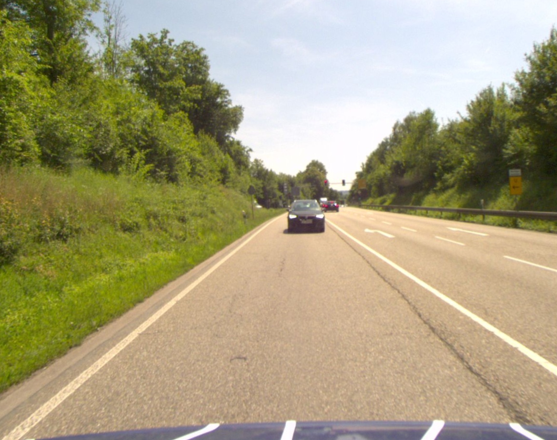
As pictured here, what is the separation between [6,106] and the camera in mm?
11459

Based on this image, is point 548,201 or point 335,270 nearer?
point 335,270

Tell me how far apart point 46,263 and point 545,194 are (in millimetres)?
23204

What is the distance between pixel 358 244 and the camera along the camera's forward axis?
49.9ft

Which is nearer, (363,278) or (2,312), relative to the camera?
(2,312)

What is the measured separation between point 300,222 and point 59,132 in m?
10.0

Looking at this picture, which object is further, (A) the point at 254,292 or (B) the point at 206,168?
(B) the point at 206,168

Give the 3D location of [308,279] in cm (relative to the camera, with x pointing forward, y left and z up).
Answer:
(894, -64, -122)

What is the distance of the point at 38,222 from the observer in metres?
9.01

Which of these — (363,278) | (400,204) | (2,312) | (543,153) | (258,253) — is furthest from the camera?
(400,204)

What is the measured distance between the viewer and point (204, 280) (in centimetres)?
931

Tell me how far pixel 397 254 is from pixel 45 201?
353 inches

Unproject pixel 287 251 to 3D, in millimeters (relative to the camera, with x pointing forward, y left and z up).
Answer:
(13893, -316, -994)

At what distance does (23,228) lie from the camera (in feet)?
27.0

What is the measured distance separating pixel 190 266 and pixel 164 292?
2.64m

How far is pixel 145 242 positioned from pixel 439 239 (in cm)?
1059

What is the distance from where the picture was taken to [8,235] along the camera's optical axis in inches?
300

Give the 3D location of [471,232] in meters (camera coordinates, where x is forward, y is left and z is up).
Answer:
(18.68, -8.40, -0.55)

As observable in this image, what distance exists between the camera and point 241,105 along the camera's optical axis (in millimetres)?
57892

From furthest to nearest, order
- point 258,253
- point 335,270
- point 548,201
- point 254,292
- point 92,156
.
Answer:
point 548,201
point 92,156
point 258,253
point 335,270
point 254,292

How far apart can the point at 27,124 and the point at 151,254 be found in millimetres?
4531

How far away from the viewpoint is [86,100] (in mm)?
17043

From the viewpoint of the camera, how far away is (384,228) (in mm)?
22814
